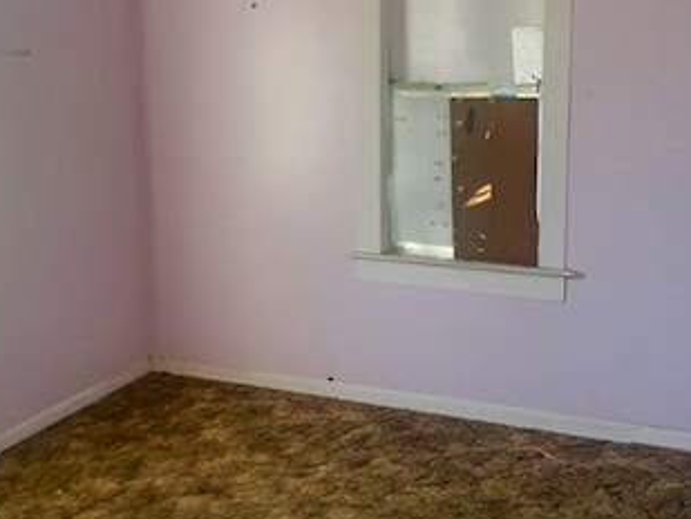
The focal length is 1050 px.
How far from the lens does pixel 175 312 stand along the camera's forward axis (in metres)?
4.64

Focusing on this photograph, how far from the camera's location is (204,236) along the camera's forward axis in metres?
4.50

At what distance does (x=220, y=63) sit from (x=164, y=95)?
30 cm

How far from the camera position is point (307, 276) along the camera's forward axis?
436 cm

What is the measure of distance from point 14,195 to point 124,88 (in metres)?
0.81

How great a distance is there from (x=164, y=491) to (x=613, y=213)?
184 centimetres

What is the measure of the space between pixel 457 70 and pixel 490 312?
930 millimetres

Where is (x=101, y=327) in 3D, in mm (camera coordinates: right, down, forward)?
(-1021, 285, 4349)

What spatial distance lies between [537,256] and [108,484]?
5.77 feet

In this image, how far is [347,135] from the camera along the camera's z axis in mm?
4162

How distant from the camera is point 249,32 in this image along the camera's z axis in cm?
424

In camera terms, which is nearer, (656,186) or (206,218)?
(656,186)

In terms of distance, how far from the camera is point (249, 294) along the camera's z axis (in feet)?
14.7

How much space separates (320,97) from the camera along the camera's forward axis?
4.18 m

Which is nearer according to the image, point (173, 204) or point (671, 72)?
point (671, 72)

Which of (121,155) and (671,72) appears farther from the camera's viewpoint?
(121,155)

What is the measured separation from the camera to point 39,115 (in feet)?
12.7

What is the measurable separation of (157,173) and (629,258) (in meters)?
1.98

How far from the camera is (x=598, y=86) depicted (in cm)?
378

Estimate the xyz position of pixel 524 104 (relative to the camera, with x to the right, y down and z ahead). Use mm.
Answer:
(657, -577, 3940)

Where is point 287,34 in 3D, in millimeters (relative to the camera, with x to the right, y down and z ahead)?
(-234, -901, 4173)
